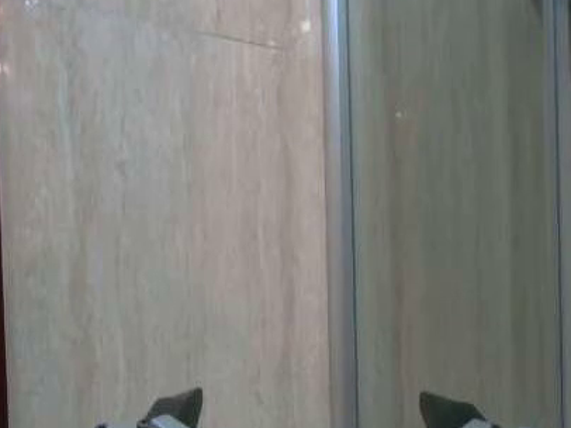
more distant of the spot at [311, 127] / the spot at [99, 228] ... the spot at [311, 127]
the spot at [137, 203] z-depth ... 0.650 meters
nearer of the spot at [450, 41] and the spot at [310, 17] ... the spot at [450, 41]
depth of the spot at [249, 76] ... 0.753 meters
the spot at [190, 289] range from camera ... 0.680 meters
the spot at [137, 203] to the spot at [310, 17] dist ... 0.394 meters
